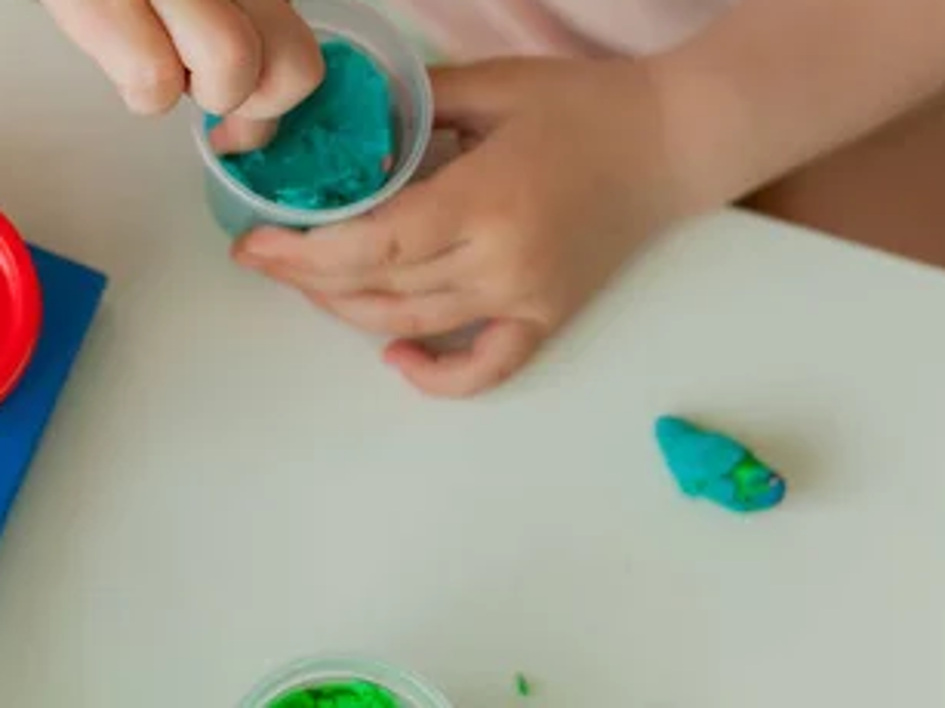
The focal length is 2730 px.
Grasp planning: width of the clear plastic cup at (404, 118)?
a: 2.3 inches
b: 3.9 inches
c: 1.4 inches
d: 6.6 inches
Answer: a
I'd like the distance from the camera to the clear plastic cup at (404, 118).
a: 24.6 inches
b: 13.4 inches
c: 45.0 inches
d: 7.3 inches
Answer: a
